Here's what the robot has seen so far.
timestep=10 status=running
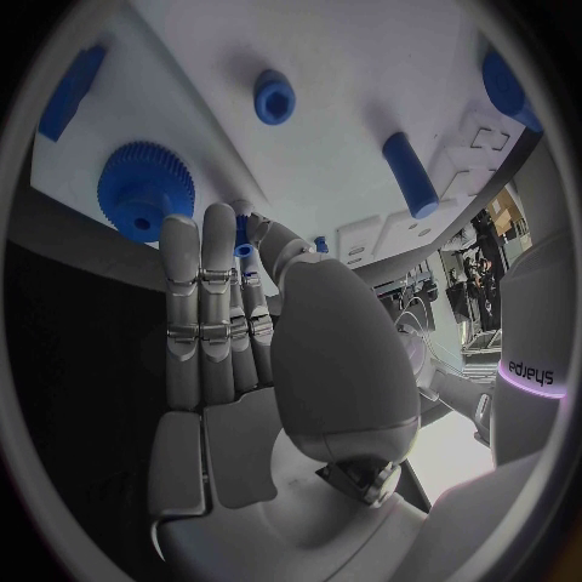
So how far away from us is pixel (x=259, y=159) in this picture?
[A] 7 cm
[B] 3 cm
[A]
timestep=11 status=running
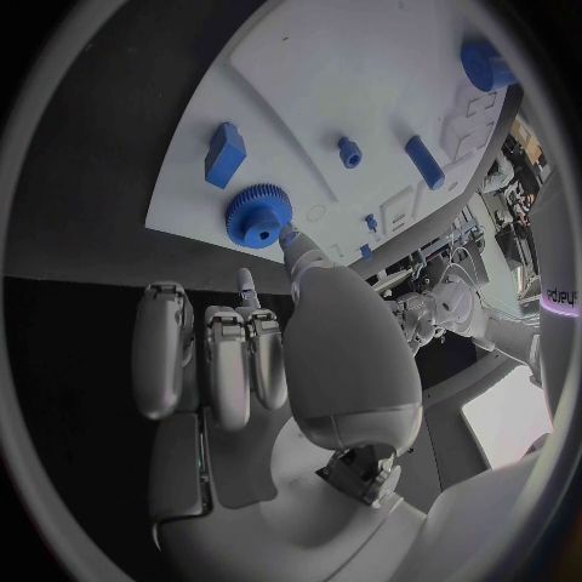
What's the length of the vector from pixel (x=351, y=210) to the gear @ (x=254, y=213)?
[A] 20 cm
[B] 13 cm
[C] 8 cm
[B]
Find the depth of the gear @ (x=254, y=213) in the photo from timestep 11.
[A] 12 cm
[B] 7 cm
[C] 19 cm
[A]
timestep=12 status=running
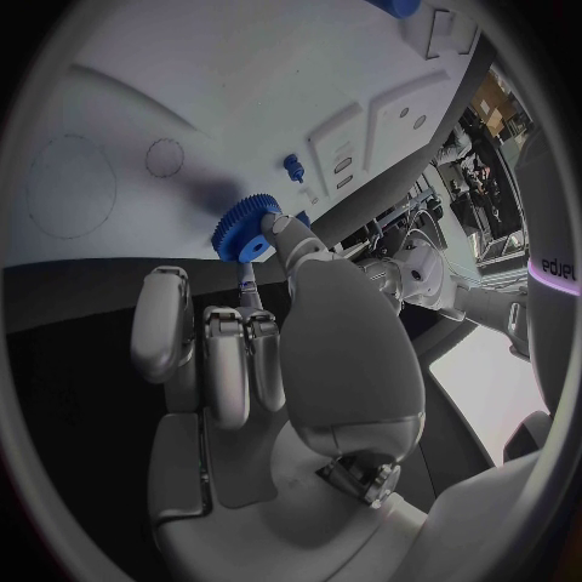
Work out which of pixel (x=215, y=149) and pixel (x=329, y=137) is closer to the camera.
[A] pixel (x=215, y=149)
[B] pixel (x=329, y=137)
[A]
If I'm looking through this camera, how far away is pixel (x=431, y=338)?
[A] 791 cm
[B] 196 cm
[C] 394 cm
[B]
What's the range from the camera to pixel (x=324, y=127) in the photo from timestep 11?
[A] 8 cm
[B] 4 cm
[A]
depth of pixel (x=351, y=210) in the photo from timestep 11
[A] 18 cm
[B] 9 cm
[A]
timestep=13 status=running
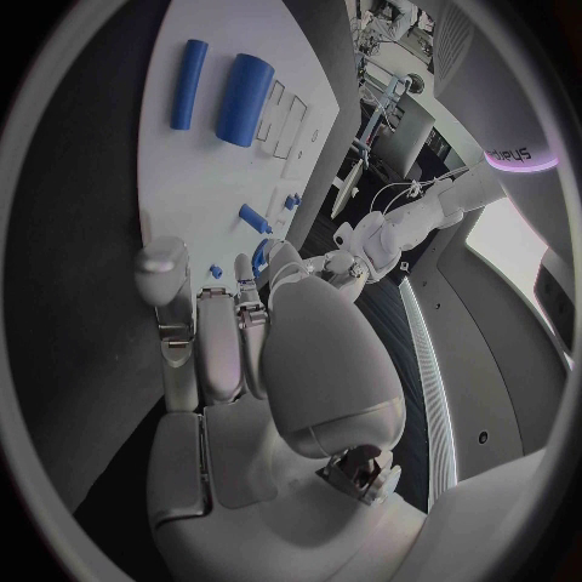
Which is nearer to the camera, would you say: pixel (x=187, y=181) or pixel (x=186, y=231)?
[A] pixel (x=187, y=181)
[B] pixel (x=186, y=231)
[A]
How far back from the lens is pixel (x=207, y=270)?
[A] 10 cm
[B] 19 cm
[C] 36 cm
[B]
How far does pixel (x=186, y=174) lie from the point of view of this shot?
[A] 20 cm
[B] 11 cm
[B]
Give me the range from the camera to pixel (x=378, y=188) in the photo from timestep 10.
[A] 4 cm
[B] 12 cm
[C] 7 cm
[B]
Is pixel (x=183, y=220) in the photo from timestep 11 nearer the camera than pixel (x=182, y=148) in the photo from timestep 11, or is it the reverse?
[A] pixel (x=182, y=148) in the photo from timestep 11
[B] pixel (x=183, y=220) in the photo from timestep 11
[A]
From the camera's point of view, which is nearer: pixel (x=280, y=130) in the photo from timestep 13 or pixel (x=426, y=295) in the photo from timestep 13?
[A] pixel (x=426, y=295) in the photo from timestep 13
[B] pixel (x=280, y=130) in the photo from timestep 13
[B]
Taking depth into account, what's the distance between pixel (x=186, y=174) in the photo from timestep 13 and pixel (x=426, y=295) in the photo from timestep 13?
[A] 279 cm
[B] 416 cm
[A]
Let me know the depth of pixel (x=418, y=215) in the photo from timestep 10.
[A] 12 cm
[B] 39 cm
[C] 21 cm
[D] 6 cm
[D]
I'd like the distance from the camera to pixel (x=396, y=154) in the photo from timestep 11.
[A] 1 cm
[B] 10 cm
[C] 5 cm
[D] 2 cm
[B]
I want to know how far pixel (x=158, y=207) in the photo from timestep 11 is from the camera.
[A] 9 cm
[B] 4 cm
[A]
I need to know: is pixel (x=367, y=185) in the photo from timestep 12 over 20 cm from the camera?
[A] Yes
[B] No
[A]
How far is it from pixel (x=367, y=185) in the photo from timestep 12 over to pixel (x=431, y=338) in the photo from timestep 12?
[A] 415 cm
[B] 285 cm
[B]
